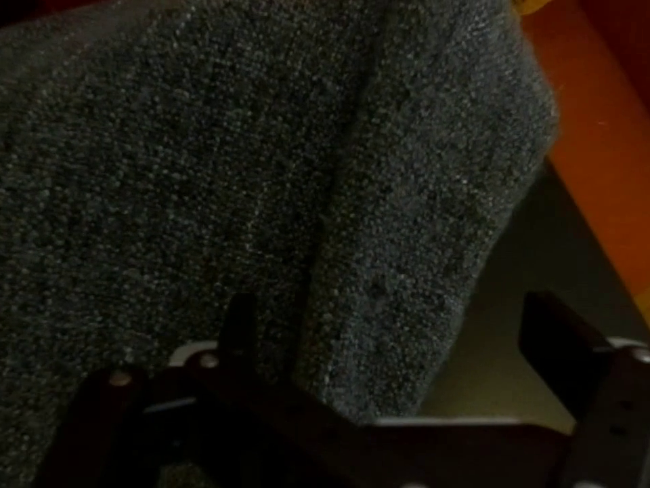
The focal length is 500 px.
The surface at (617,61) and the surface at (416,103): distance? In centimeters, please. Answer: 67.7 centimeters
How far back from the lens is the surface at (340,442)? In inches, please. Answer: 3.2 inches
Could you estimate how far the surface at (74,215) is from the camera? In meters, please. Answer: 0.187 meters
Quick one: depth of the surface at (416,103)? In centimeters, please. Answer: 18.6 centimeters
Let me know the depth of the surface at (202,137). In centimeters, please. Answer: 19.4 centimeters
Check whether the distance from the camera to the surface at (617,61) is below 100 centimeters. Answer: yes
